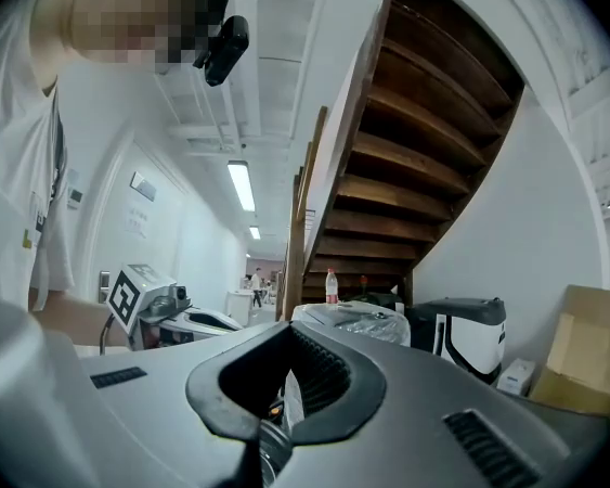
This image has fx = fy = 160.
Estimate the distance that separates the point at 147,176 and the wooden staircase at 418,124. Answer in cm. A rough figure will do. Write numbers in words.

one hundred eighty-nine centimetres

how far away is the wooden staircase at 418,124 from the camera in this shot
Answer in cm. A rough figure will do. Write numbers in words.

seventy centimetres

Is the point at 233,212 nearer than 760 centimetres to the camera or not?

yes

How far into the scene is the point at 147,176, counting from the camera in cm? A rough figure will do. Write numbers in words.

ninety-one centimetres

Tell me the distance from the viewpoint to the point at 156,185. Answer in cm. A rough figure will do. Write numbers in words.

one hundred three centimetres

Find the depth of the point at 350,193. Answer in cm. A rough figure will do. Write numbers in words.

ninety-nine centimetres

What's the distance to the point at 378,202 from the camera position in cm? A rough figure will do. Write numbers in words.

one hundred five centimetres

